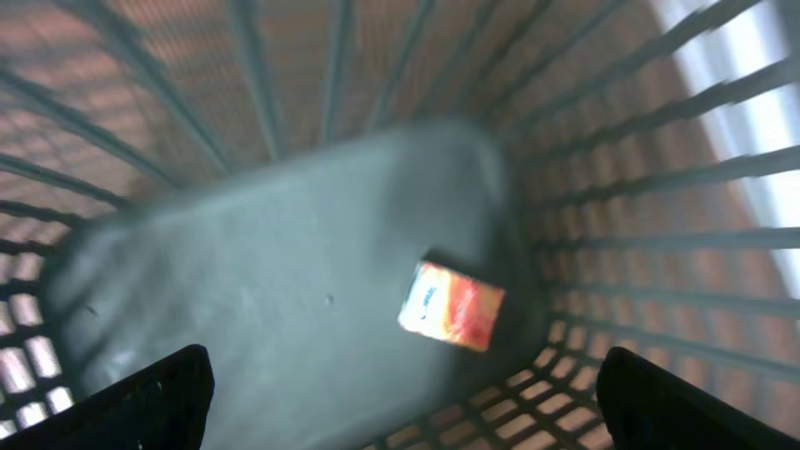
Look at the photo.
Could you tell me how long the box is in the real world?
It's about 2.9 inches long.
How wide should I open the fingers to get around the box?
2.0 inches or so.
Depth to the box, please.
The depth is 12.6 inches.
